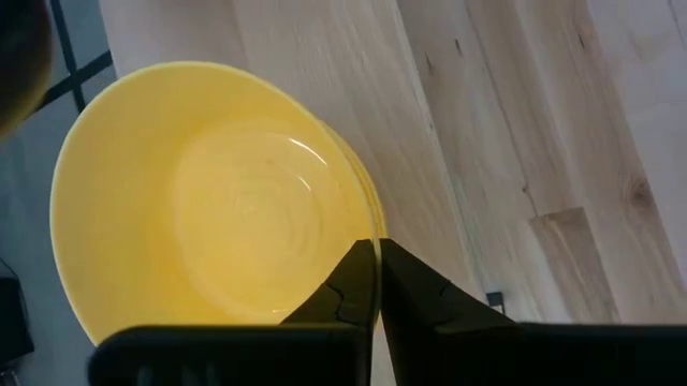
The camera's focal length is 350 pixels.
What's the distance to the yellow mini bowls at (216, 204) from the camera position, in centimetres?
about 14.5 centimetres
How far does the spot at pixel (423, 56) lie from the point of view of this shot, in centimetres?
about 30.4 centimetres
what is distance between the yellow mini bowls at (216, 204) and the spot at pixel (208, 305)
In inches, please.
about 1.7 inches
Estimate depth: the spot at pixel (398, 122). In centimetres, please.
about 16.7 centimetres
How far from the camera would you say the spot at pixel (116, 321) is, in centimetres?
about 12.8 centimetres
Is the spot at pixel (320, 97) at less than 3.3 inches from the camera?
no
